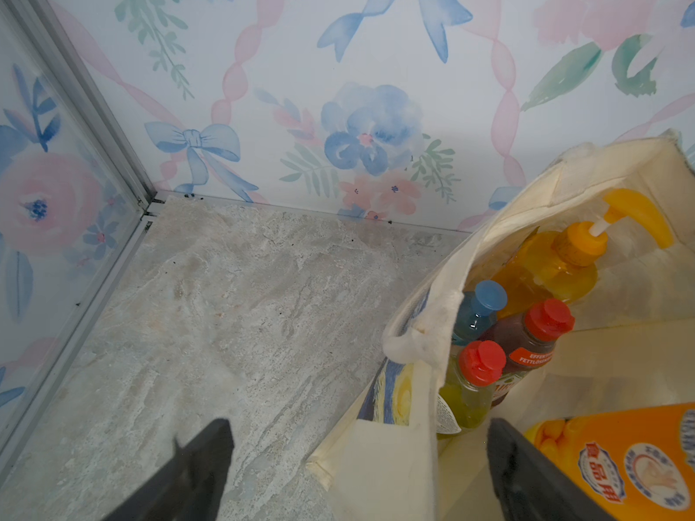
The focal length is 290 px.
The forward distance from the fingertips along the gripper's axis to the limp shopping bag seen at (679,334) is 144 millimeters.
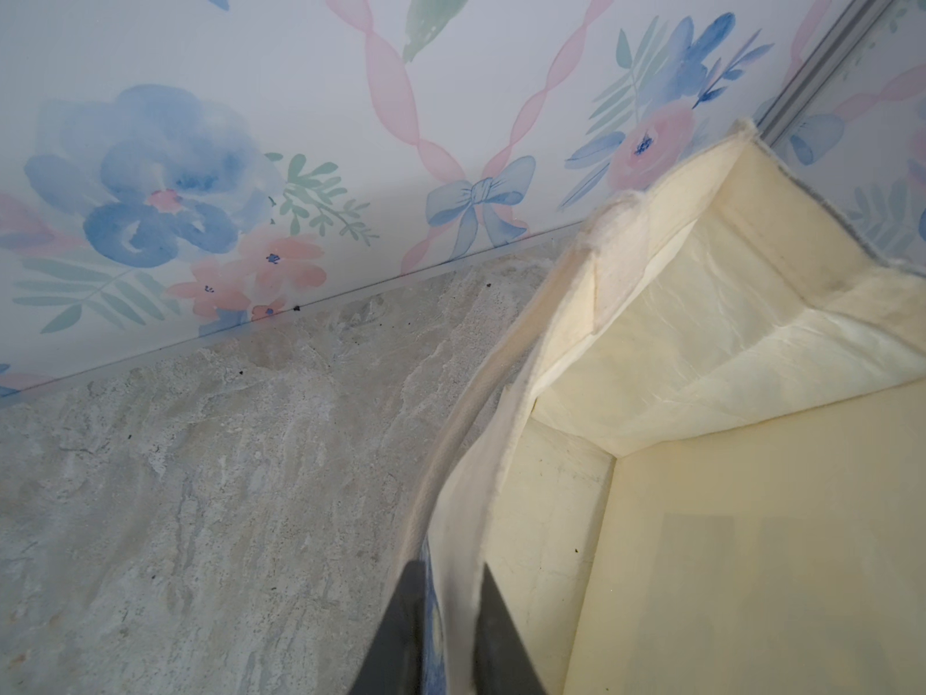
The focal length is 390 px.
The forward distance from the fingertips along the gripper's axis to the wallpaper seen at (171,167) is 258 millimeters.
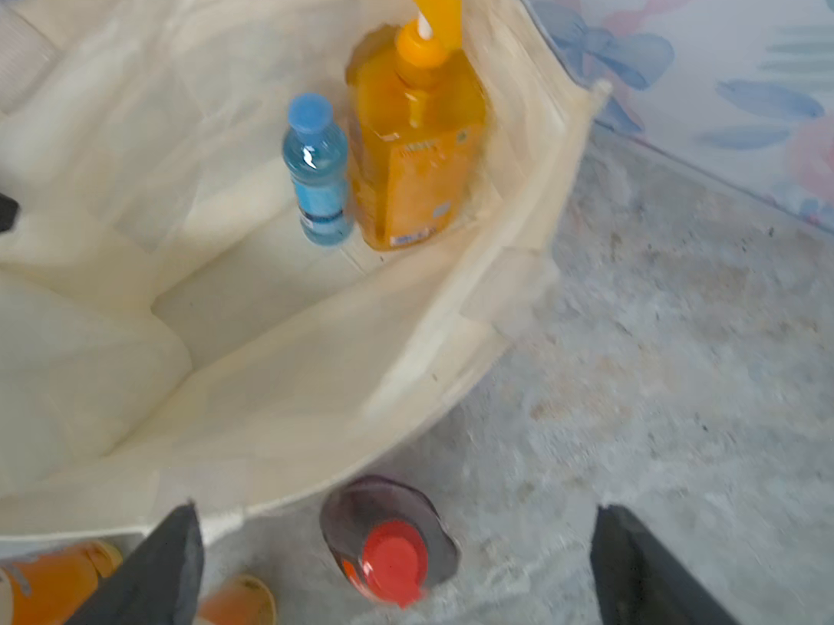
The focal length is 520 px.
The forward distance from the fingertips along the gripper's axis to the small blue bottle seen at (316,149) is 301 millimeters.
